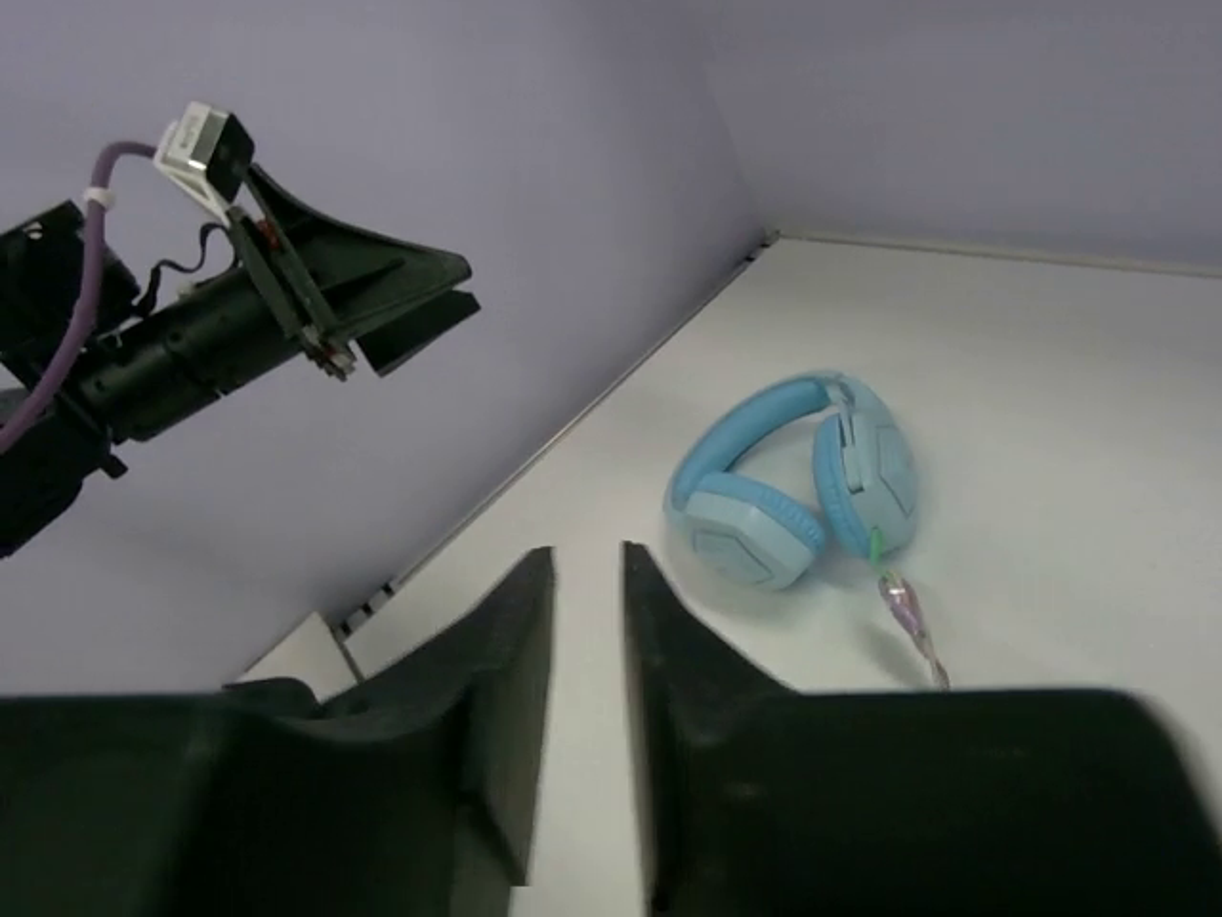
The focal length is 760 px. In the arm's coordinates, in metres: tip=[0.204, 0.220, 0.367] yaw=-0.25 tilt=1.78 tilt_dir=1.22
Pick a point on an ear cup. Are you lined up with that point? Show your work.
Ear cup: at (846, 524)
Spot straight below the gripper: below the picture
Gap right in the picture ≈ 0.042 m
Gap up in the picture ≈ 0.263 m
Picture right, in the arm's axes = (cos(yaw), sin(yaw)) = (cos(-0.25), sin(-0.25)) = (0.969, -0.247)
Picture up, in the arm's axes = (-sin(yaw), cos(yaw)) = (0.247, 0.969)
Move = gap right × picture right + gap up × picture up = 0.042 × (0.969, -0.247) + 0.263 × (0.247, 0.969) = (0.106, 0.244) m
Goal = tip + move = (0.204, 0.220) + (0.106, 0.244) = (0.310, 0.464) m
Distance to move = √(0.106² + 0.244²) = 0.266 m
Lined up (within 0.02 m)? 0.266 ≥ 0.02, so no
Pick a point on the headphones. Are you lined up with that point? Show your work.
Headphones: at (753, 533)
Spot straight below the gripper: below the picture
Gap right in the picture ≈ -0.015 m
Gap up in the picture ≈ 0.258 m
Picture right, in the arm's axes = (cos(yaw), sin(yaw)) = (cos(-0.25), sin(-0.25)) = (0.969, -0.247)
Picture up, in the arm's axes = (-sin(yaw), cos(yaw)) = (0.247, 0.969)
Move = gap right × picture right + gap up × picture up = -0.015 × (0.969, -0.247) + 0.258 × (0.247, 0.969) = (0.049, 0.254) m
Goal = tip + move = (0.204, 0.220) + (0.049, 0.254) = (0.253, 0.474) m
Distance to move = √(0.049² + 0.254²) = 0.259 m
Lined up (within 0.02 m)? 0.259 ≥ 0.02, so no
